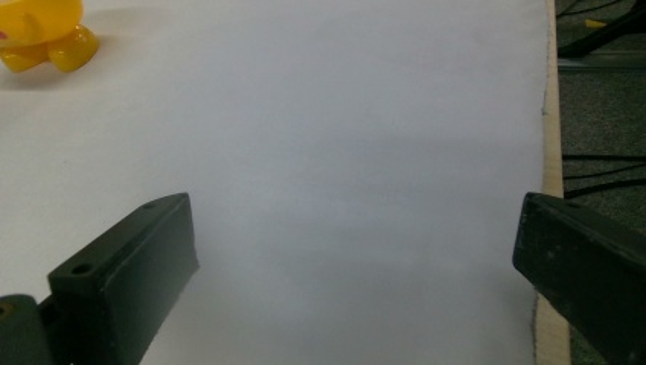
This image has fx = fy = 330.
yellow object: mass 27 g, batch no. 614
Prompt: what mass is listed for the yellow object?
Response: The listed mass is 27 g.

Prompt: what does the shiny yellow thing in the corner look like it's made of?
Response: It looks like glossy plastic.

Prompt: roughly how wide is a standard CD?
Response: About 12 cm

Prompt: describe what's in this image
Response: Two black gripper fingers are open over a white-covered table, with a shiny yellow object partly in view at the top left and a dark floor with cables on the right.

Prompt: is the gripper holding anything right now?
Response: No, it's empty.

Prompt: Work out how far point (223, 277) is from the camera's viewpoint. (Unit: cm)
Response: 13.4

